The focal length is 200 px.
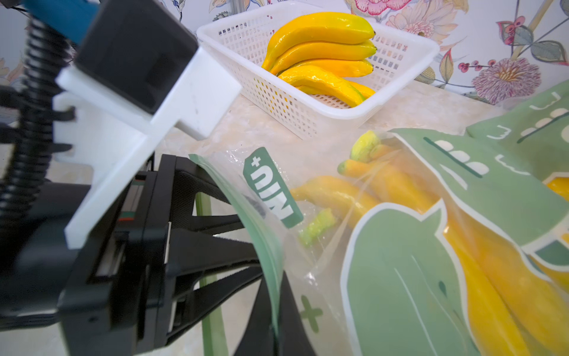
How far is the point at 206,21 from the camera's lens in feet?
2.007

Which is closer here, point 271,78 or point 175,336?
point 175,336

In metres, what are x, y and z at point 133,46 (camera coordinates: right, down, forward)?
(-0.045, -0.036, 0.062)

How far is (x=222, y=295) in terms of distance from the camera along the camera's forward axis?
0.356ft

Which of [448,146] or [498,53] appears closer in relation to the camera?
[448,146]

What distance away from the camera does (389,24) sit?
0.455m

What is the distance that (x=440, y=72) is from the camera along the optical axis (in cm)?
44.8

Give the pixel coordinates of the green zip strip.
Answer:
(265, 234)

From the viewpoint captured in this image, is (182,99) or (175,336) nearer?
(182,99)

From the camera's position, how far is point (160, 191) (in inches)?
4.35

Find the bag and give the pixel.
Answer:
[400,277]

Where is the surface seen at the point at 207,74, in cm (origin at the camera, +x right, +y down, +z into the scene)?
(-2.5, -3.2, 7.1)

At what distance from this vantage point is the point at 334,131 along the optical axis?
0.269m

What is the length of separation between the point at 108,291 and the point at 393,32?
470 mm

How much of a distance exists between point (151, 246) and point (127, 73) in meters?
0.065

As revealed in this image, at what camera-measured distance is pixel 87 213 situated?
3.09 inches

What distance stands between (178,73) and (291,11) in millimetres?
499

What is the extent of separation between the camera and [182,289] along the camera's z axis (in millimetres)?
93

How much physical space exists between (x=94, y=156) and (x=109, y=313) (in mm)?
59

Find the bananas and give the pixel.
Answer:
(335, 194)
